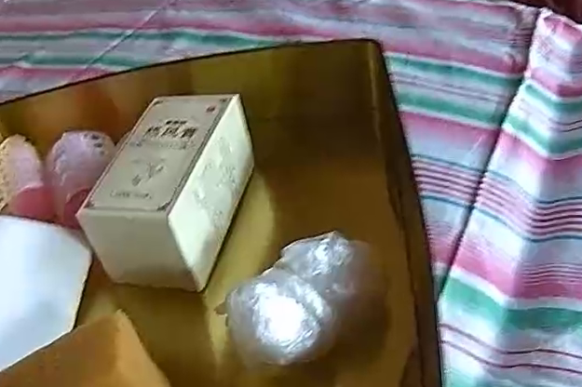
Sweeping your eyes across from the right edge, would the white block at (x=18, y=300) be seen before or after the midpoint?
=> after
If the image were rotated by four quarter turns, would the cream box at (x=171, y=189) sit on the left or right?
=> left
